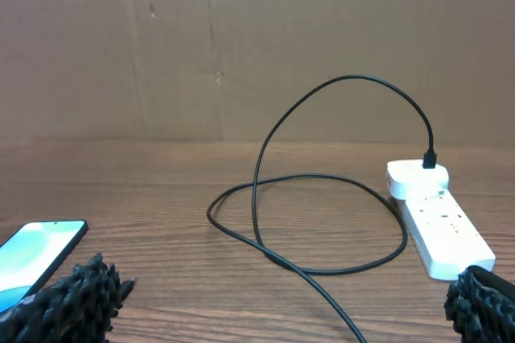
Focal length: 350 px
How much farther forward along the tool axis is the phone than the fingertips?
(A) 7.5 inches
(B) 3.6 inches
(A) 7.5 inches
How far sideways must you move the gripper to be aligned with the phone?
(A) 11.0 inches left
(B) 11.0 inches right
(A) 11.0 inches left
